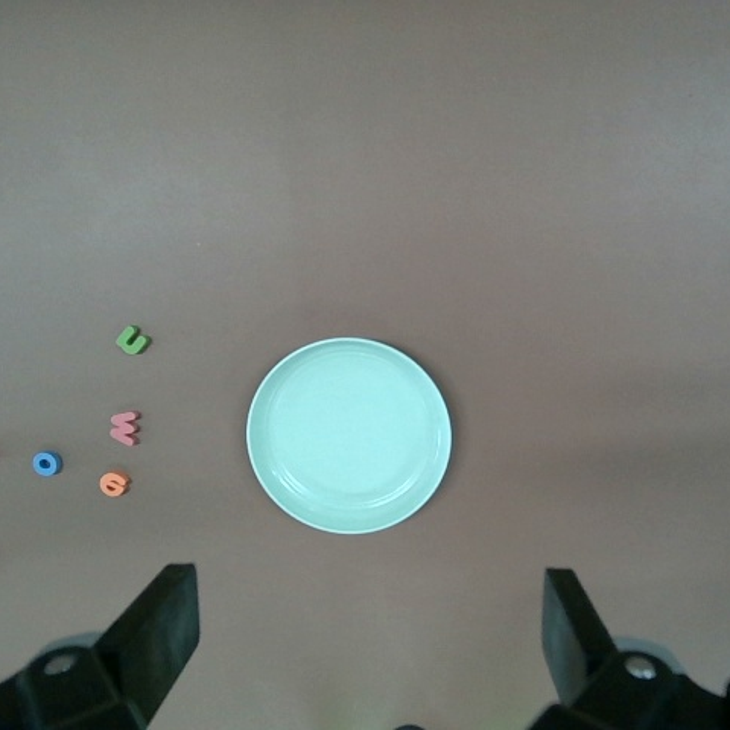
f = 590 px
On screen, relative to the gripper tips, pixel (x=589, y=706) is lower.
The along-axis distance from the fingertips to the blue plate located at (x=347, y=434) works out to 42.6 centimetres.
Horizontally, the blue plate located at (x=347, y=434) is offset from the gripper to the left.
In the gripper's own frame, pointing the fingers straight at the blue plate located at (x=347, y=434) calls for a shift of 5.2 centimetres left and 5.7 centimetres down.
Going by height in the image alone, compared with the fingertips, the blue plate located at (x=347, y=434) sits higher.
